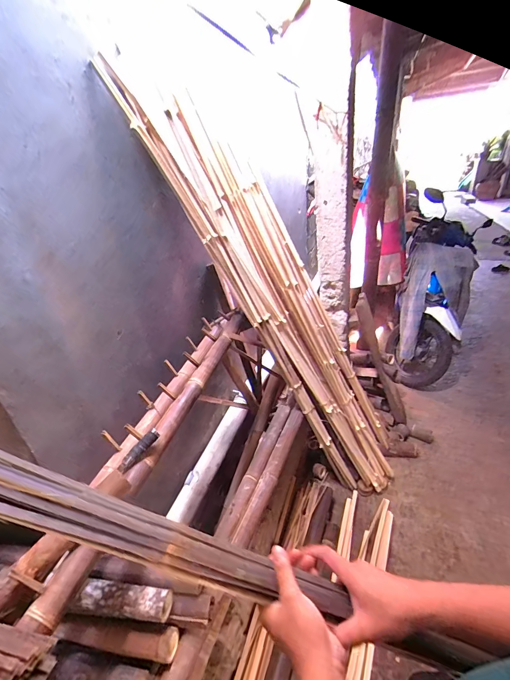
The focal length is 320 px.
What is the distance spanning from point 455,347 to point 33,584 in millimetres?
2403

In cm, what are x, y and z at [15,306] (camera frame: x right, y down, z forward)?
(-58.9, -8.1, 79.7)

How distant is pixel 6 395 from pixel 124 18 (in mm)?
1121

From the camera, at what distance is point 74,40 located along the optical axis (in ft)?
2.760

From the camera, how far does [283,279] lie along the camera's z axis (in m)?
1.342

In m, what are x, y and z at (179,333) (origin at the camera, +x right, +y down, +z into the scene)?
(-0.334, -0.031, 1.432)

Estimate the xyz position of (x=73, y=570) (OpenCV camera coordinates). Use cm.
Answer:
(-37.0, 46.9, 65.9)

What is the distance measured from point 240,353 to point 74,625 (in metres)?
1.165

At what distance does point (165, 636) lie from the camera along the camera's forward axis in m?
0.819

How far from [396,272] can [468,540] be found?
1487 mm

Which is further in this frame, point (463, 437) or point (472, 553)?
point (463, 437)

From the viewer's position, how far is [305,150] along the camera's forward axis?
2.536 meters

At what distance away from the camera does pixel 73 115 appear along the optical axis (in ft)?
2.907

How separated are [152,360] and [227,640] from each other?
954mm

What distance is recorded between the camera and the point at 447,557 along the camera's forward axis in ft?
4.560

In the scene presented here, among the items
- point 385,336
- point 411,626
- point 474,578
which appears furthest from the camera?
point 385,336

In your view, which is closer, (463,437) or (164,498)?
(164,498)

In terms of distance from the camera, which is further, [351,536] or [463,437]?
[463,437]

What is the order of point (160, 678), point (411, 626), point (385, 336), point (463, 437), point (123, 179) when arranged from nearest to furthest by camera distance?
point (411, 626), point (160, 678), point (123, 179), point (463, 437), point (385, 336)

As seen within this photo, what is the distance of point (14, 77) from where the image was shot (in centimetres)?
74.2

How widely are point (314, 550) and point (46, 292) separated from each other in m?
0.867

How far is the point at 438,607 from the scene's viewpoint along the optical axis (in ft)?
1.262

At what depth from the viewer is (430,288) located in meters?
2.061
